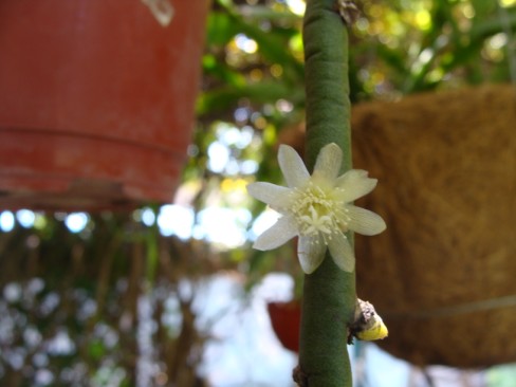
estimated depth of the flower center (mm)	141
estimated depth of the white petal @ column 277, row 234 (mm)	144
estimated depth of the white flower (mm)	141
estimated depth of the spot at column 311, row 183 (mm)	141
